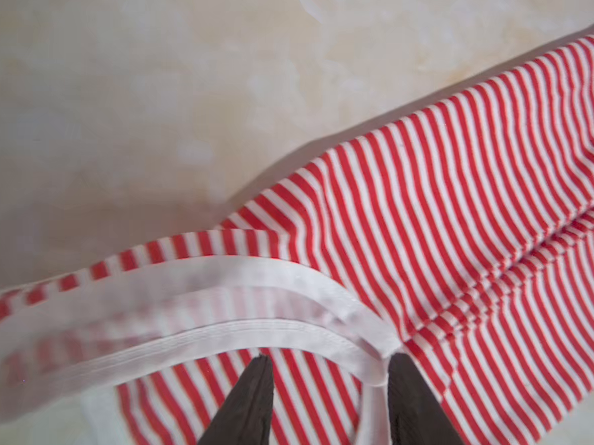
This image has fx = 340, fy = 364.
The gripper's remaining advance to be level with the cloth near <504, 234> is 10.9 cm.
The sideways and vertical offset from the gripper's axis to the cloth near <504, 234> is 10.9 cm to the right and 2.5 cm down.
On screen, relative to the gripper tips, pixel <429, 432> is lower.
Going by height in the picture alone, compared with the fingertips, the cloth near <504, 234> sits higher.
